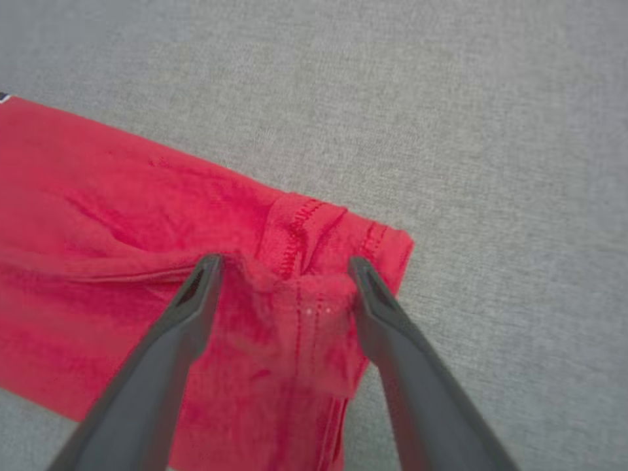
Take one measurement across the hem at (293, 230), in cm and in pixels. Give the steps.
Actual span: about 2.7 cm
Endpoints: (268, 214), (322, 249)
Span in the image = sqrt((322 - 268)^2 + (249 - 214)^2) = 64 px
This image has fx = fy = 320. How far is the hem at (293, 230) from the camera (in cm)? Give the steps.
Depth = focal length * actual span / span in the image = 320 * 2.7 / 64 = 13.5 cm
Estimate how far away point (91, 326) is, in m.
0.15
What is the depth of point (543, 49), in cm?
16.7
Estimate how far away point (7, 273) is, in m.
0.16
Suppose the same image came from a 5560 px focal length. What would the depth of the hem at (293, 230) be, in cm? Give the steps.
Depth = focal length * actual span / span in the image = 5560 * 2.7 / 64 = 234.6 cm
